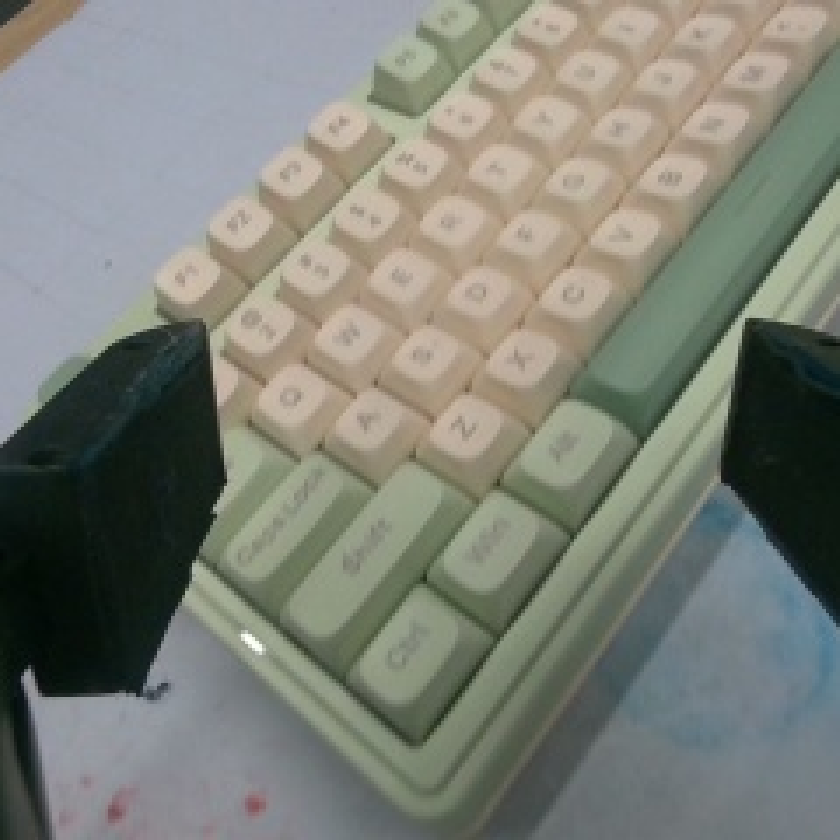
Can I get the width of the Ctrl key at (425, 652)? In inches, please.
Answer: Just about 0.6 inches.
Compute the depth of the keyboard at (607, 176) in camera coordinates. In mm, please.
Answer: Its depth is about 175 millimeters.
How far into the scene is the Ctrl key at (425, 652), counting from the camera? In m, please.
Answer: Around 0.131 meters.
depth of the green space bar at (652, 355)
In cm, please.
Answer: That's 15.0 centimeters.
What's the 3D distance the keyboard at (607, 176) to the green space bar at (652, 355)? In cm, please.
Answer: About 5.0 centimeters, straight-line.
